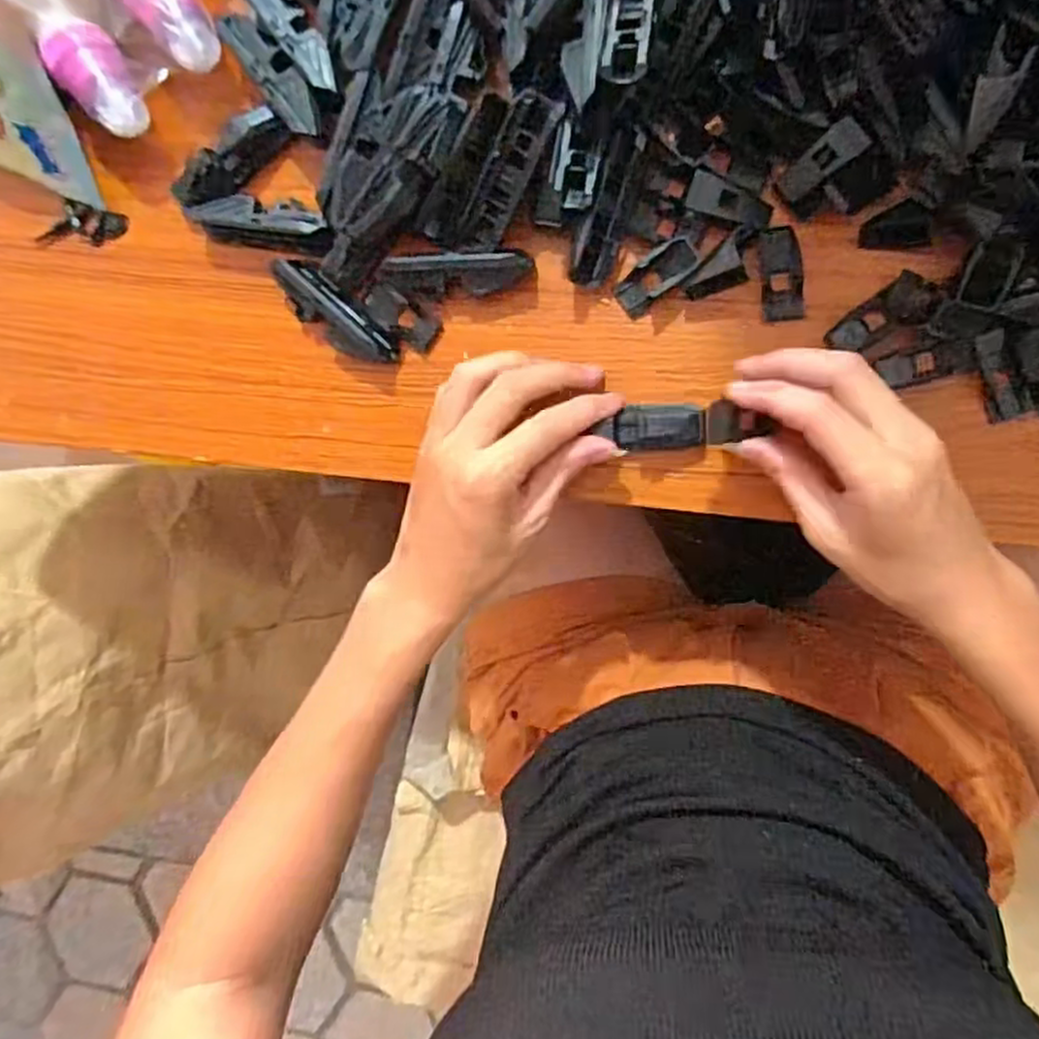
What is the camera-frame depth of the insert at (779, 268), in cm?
33.9
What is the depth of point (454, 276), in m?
0.35
